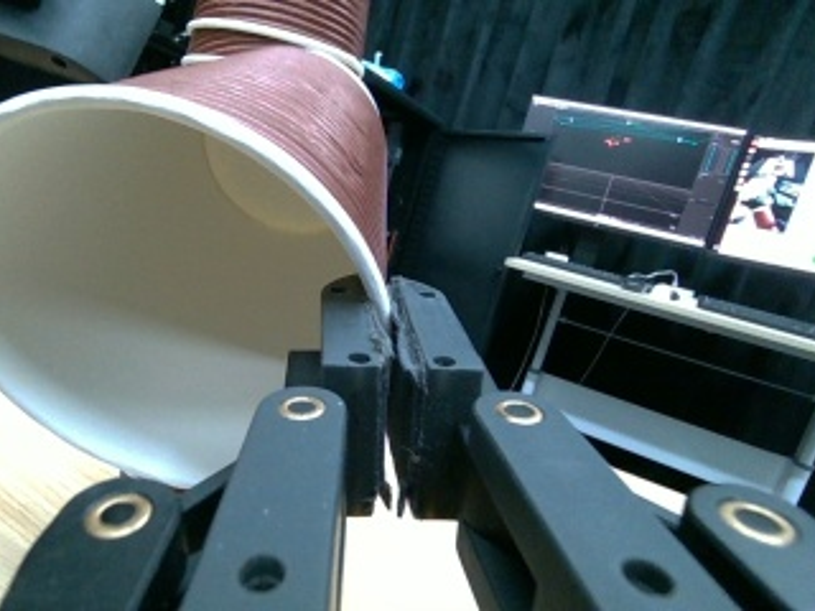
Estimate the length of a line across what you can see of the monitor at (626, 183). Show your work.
Actual span ≈ 34.8 cm
Endpoints: (619, 228), (637, 113)
Span in pixels = √((637 - 619)² + (228 - 113)²) = 116 px
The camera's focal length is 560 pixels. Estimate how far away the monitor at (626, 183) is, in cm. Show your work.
Distance = focal length × actual span / span in pixels = 560 × 34.8 / 116 = 168.0 cm
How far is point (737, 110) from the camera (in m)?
1.722
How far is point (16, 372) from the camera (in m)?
0.107
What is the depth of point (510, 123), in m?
2.030
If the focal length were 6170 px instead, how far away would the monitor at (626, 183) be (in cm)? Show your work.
Distance = focal length × actual span / span in pixels = 6170 × 34.8 / 116 = 1851.0 cm
